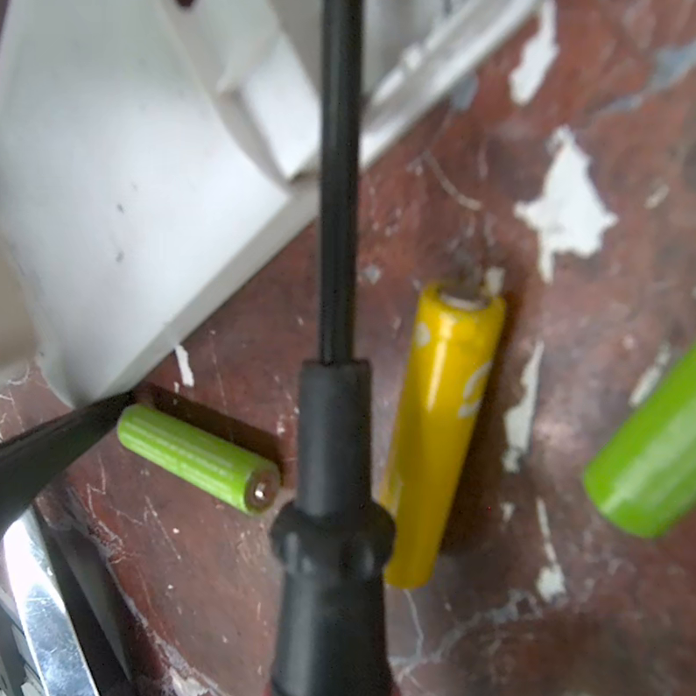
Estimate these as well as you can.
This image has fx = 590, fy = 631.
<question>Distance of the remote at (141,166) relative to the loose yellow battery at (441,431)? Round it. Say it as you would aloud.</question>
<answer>five centimetres</answer>
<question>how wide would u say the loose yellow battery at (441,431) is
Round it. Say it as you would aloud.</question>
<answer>one centimetre</answer>
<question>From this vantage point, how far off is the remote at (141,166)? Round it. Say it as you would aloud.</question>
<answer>eight centimetres</answer>
